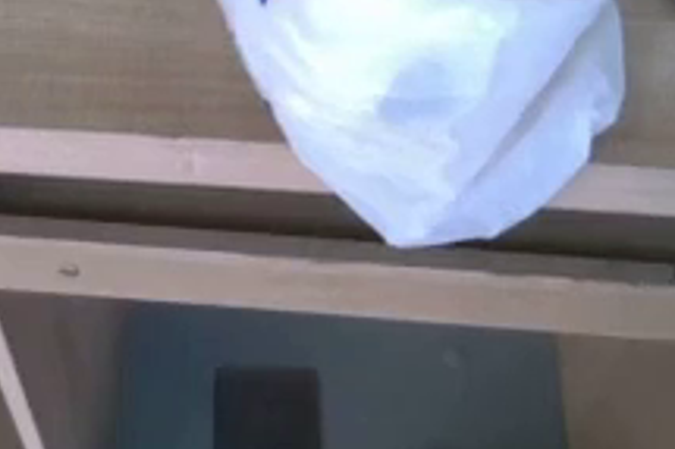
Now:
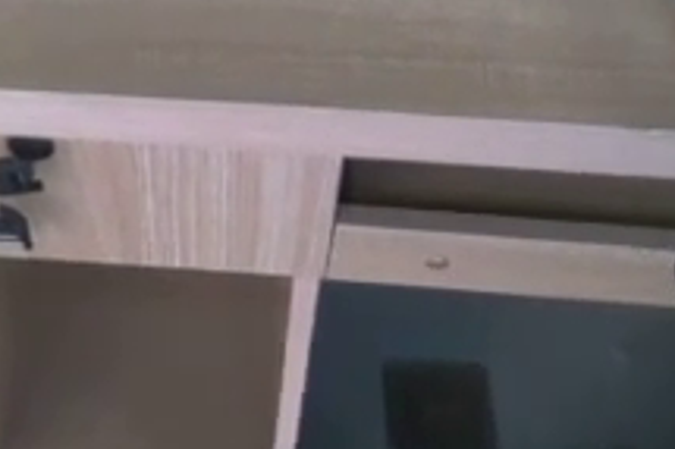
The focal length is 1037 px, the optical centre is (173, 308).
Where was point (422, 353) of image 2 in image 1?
[253, 358]
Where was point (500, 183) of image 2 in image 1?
[116, 191]
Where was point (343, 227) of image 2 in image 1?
out of view
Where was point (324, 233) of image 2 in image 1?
out of view
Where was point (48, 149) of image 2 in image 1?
out of view
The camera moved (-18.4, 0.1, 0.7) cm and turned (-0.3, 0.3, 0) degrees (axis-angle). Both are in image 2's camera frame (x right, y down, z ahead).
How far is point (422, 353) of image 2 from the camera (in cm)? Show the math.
Same point in image 1: (253, 358)
Lens distortion: small
With the camera's turn undone = (253, 358) rotated by (0.3, -0.3, 0) degrees = (248, 353)
Shift in x = 248 − 422 = -174 px
Pixels from centre = 248 − 173 = 75 px
Depth = (focal length × move right − pixels from centre × move ahead) ÷ shift = (1037 × (-18.4) − 75 × 0.7) ÷ (-174) = (-19080.8 − 52.5) ÷ (-174) = -19133.3 ÷ (-174) = 110.0 cm
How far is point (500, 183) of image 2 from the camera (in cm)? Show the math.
Same point in image 1: (116, 191)
Lens distortion: small
With the camera's turn undone = (116, 191) rotated by (0.3, -0.3, 0) degrees = (111, 185)
Shift in x = 111 − 500 = -389 px
Pixels from centre = 111 − 173 = -62 px
Depth = (focal length × move right − pixels from centre × move ahead) ÷ shift = (1037 × (-18.4) − (-62) × 0.7) ÷ (-389) = (-19080.8 − (-43.4)) ÷ (-389) = -19037.4 ÷ (-389) = 48.9 cm
